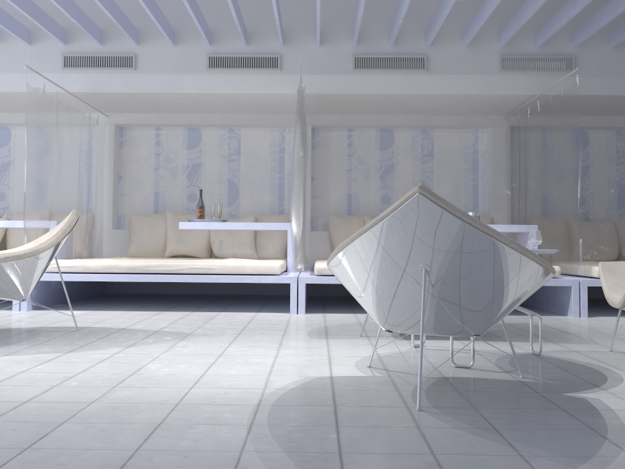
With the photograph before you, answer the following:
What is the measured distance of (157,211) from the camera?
7388 mm

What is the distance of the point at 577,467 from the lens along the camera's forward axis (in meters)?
1.63

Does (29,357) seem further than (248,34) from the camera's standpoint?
No

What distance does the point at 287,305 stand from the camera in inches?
231

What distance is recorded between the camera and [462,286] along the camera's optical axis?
2334 millimetres

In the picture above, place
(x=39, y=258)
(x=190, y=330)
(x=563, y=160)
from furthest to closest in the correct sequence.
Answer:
1. (x=563, y=160)
2. (x=190, y=330)
3. (x=39, y=258)

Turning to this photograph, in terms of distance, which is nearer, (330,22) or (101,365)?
(101,365)

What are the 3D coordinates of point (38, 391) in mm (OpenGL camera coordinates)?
(-1002, -574, -2381)

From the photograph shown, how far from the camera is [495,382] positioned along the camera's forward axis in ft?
8.68

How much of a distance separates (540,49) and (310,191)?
8.99 feet

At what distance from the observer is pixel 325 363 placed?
303 cm

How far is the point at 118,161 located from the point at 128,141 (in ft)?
0.87

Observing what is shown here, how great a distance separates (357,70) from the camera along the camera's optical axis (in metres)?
6.17

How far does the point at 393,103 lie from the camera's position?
662 cm

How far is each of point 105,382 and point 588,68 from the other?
17.9 feet

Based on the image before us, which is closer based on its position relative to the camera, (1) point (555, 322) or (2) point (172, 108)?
(1) point (555, 322)

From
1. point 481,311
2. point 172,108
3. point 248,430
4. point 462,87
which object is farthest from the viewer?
point 172,108

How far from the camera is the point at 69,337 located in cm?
376

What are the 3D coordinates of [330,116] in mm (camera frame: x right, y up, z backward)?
(195, 1316, -7190)

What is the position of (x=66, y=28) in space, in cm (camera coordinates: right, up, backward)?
(-239, 199, -622)

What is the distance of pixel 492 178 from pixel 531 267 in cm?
505

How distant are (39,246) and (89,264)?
1.60 metres

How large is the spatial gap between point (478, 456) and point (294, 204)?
3695 mm
